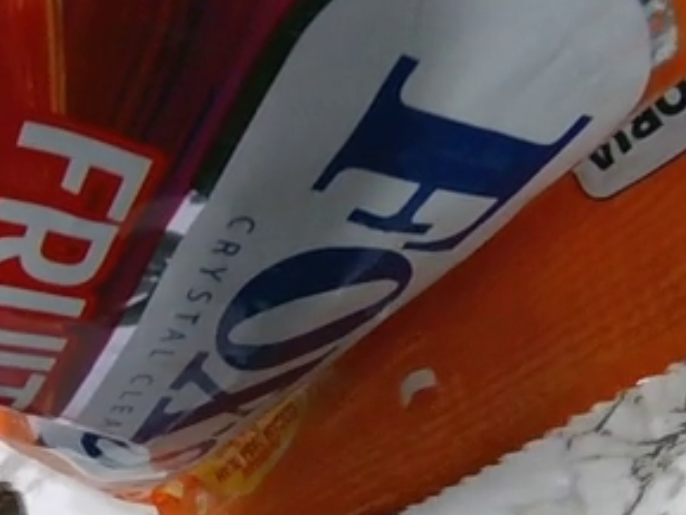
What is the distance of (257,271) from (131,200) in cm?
1.5

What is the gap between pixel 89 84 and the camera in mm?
68

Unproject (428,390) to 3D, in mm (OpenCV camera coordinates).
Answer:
(10, 16, 111)

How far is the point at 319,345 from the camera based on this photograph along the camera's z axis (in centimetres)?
10.0

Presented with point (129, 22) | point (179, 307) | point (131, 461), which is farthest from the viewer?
point (131, 461)

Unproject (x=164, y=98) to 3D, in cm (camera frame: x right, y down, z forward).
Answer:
(-1.3, -1.2, 6.9)

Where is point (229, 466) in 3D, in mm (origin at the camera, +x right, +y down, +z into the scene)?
(-18, 32, 142)

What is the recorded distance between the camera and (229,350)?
9.3cm

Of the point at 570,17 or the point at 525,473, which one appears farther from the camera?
the point at 525,473

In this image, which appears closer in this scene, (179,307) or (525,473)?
(179,307)

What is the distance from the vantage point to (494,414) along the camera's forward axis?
4.14 inches

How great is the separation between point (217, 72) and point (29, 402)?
0.044m

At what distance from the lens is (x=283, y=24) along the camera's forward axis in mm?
68

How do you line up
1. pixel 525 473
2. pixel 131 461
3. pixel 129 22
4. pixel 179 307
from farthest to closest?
1. pixel 525 473
2. pixel 131 461
3. pixel 179 307
4. pixel 129 22

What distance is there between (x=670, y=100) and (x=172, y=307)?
0.157 ft

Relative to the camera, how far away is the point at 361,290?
93mm

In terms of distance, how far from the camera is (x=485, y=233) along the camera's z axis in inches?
3.66

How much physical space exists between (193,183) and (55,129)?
0.039 ft

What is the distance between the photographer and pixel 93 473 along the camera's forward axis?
12.1 centimetres

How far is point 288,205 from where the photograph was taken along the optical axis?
0.080 meters

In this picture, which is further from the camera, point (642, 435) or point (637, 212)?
point (642, 435)
